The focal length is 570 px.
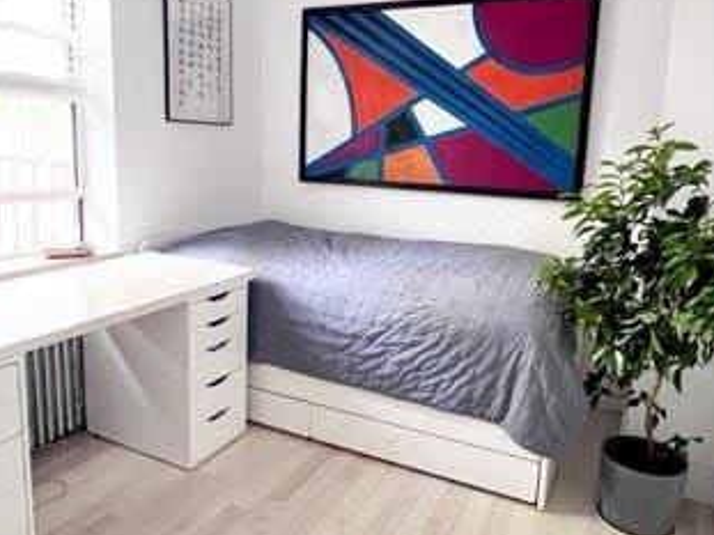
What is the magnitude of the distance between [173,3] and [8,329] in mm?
1844

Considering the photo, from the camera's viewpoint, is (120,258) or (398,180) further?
(398,180)

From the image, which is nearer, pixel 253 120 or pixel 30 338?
pixel 30 338

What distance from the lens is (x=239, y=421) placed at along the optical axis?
2495 millimetres

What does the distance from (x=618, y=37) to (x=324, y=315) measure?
1858 mm

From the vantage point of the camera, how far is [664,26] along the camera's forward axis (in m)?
2.54

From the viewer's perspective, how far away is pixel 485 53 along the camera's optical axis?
283 centimetres

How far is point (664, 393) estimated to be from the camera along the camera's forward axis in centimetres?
230

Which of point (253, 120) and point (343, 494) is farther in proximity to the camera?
point (253, 120)

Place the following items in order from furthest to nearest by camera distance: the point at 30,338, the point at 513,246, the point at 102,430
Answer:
the point at 513,246 > the point at 102,430 > the point at 30,338

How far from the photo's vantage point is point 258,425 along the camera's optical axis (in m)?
2.61

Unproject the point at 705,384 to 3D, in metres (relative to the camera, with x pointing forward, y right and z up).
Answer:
(2.18, 1.29, -0.43)

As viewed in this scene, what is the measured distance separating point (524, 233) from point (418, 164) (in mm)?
666

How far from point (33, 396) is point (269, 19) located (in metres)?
2.42

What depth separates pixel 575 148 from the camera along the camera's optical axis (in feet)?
9.01

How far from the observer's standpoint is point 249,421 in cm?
263

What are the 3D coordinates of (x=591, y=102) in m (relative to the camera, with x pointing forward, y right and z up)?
(2.71, 1.11, 0.79)

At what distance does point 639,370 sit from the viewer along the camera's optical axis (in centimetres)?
178

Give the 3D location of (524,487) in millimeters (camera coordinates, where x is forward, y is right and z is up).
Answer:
(2104, 596, -781)

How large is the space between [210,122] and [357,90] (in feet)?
2.74

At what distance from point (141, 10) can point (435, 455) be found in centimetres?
234

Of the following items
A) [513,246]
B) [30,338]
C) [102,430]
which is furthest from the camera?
[513,246]

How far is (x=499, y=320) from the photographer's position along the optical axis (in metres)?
2.05
